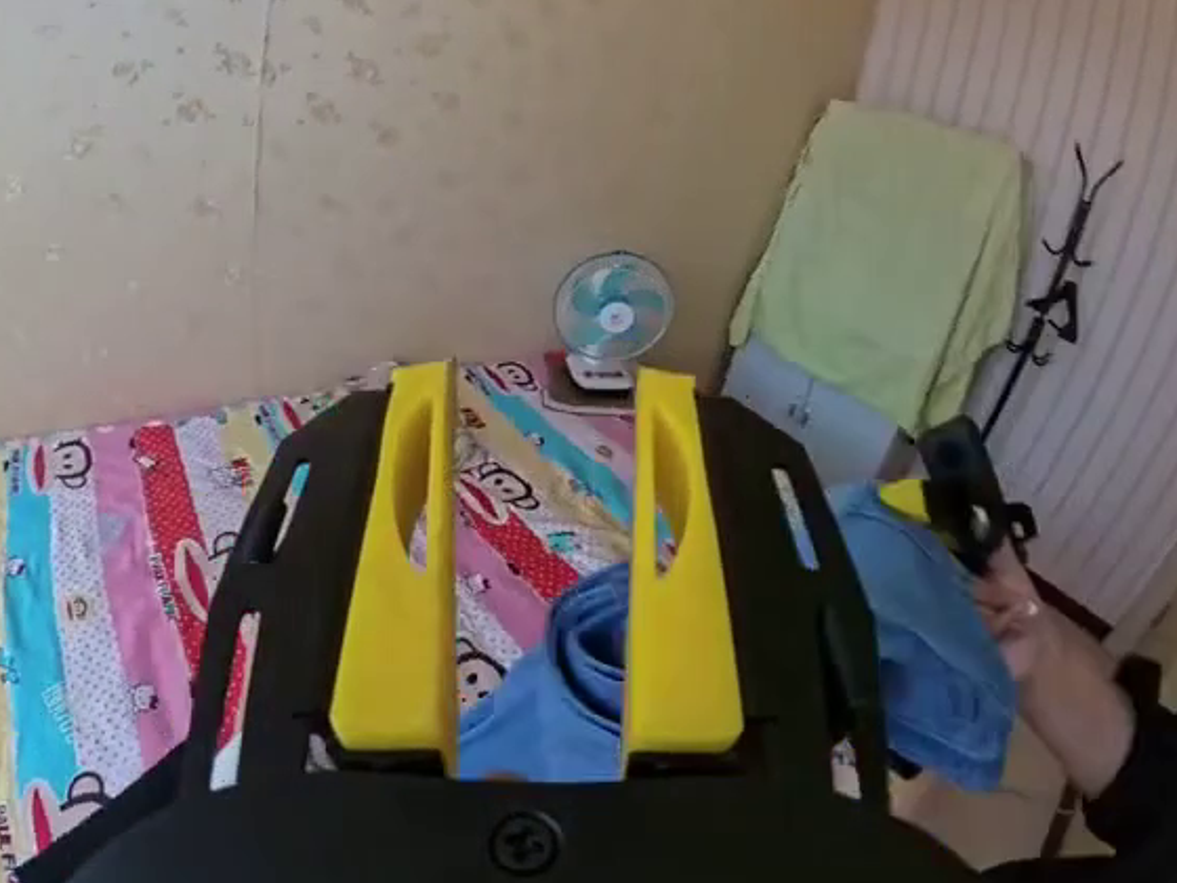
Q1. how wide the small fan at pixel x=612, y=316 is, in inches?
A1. ~13.1 in

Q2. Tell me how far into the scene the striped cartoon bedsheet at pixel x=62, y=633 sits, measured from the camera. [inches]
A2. ~29.5 in

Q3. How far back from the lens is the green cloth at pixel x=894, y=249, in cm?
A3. ~212.2 cm

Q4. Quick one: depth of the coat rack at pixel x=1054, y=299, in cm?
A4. ~185.1 cm

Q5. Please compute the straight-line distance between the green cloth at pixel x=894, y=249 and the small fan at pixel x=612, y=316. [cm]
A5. ~129.4 cm

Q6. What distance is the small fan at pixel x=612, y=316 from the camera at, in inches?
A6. ~68.8 in

